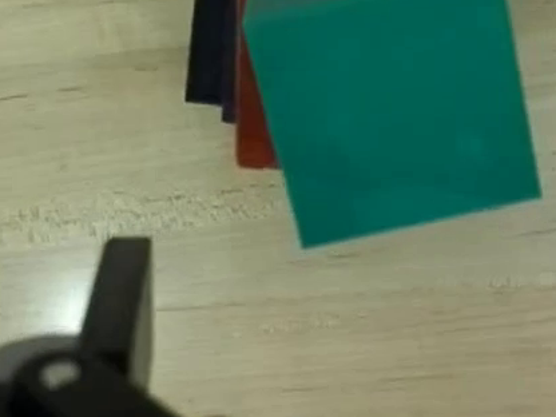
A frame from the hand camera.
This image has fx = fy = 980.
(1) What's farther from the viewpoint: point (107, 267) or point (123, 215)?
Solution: Point (123, 215)
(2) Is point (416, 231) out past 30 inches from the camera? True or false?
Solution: False
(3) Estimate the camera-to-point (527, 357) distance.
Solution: About 17.0 inches
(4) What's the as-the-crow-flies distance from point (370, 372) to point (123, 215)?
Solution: About 5.1 inches
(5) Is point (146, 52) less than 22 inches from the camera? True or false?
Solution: True
